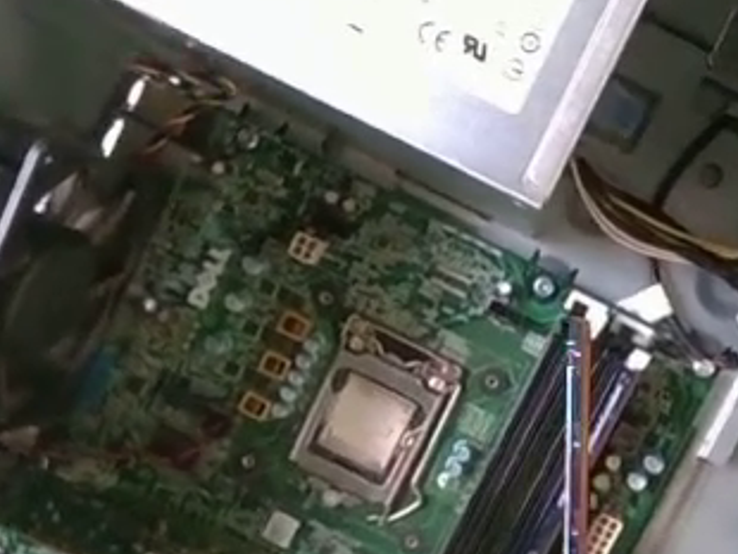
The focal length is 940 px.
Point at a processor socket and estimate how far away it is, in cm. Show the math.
Pixel: (386, 398)
Edge pixels: (337, 488), (409, 344)
Size in the image = sqrt((409 - 337)^2 + (488 - 344)^2) = 161 px
True size ≈ 6.6 cm
Distance = focal length * true size / size in the image = 940 * 6.6 / 161 = 38.5 cm
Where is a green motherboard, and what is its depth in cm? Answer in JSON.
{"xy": [310, 369], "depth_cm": 38.3}
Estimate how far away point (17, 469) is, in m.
0.36
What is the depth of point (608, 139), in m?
0.38
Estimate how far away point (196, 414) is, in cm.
38.7
